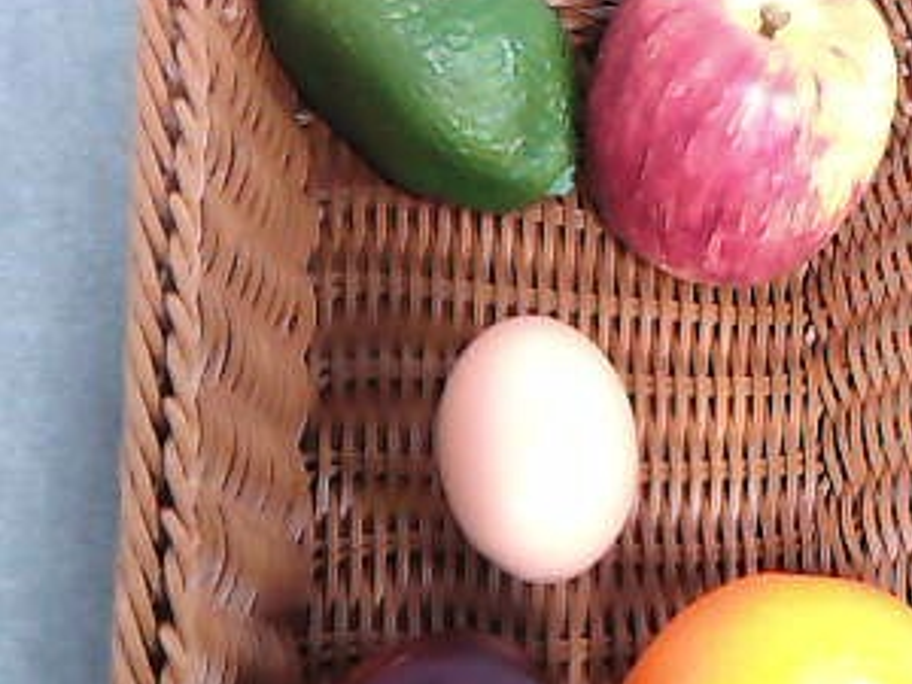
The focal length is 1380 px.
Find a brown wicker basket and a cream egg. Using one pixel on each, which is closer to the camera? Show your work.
Brown wicker basket: pixel (199, 424), depth ≈ 25.7 cm
Cream egg: pixel (536, 442), depth ≈ 29.1 cm
Compare the depths: 25.7 < 29.1
Closer to the camera: brown wicker basket
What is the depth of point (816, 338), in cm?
36.5
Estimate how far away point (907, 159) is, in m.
0.350
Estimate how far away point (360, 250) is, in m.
0.336
